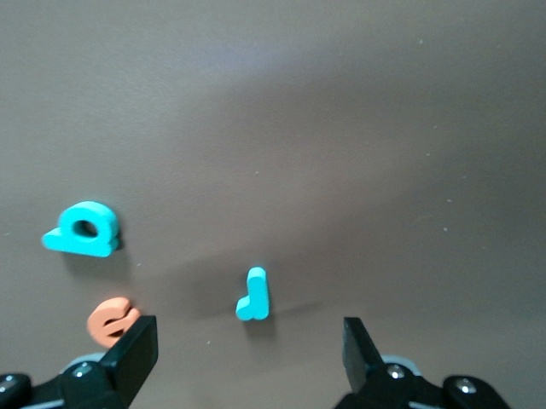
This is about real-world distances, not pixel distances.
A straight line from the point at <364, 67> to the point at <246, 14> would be 5.2 centimeters long.
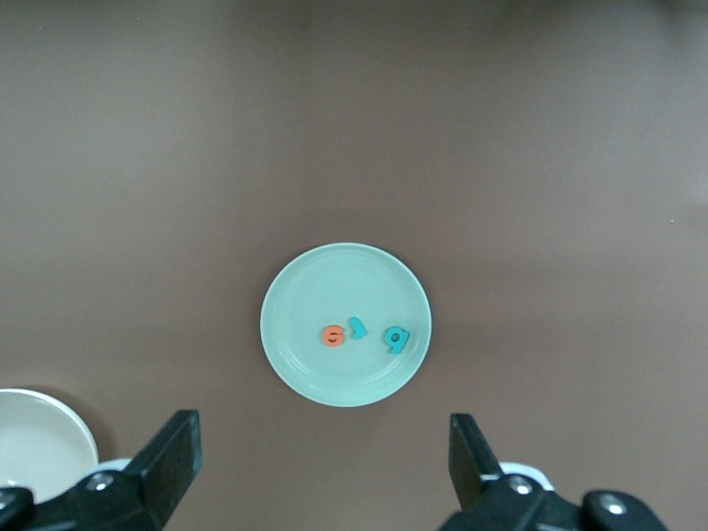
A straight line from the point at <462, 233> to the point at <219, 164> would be 29.5 centimeters long.
